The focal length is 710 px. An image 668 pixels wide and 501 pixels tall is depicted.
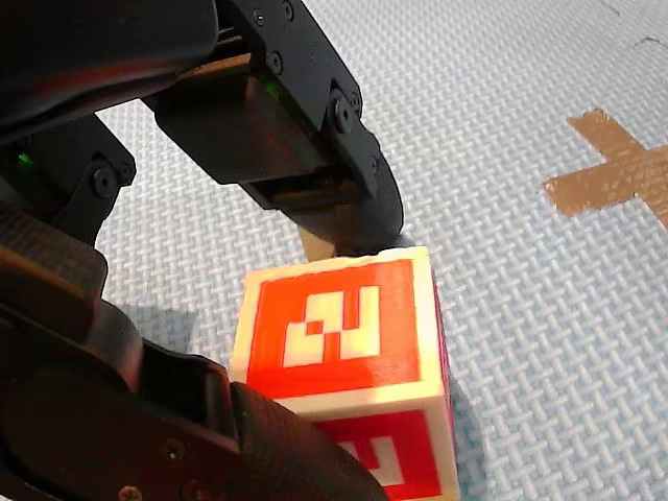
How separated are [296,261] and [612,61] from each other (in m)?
0.14

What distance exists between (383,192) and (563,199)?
59mm

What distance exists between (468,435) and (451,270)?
4.7 cm

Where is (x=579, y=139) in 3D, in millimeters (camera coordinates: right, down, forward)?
(88, -44, 192)

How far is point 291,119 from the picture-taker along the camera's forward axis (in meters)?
0.12

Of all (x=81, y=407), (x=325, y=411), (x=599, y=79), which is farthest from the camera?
(x=599, y=79)

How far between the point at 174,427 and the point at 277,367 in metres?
0.04

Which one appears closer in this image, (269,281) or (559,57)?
(269,281)

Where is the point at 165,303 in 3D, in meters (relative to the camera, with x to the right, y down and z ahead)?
(-0.033, 0.005, 0.188)

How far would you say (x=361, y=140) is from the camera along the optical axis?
0.14m

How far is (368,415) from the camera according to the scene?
10.6cm

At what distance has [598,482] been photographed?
120 mm

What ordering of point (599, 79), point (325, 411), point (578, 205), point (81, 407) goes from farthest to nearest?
point (599, 79) > point (578, 205) > point (325, 411) > point (81, 407)

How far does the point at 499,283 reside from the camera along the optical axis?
16.2cm

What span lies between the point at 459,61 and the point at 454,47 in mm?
12

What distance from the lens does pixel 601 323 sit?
0.14 m

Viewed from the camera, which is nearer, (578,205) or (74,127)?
(74,127)

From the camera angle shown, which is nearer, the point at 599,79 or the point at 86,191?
the point at 86,191

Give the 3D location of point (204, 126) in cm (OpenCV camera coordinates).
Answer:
(-1.5, -2.8, 12.1)

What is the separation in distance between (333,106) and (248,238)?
7.3 cm

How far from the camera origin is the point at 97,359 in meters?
0.08

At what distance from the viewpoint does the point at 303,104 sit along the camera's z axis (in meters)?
0.12

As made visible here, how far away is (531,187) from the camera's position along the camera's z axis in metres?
0.18
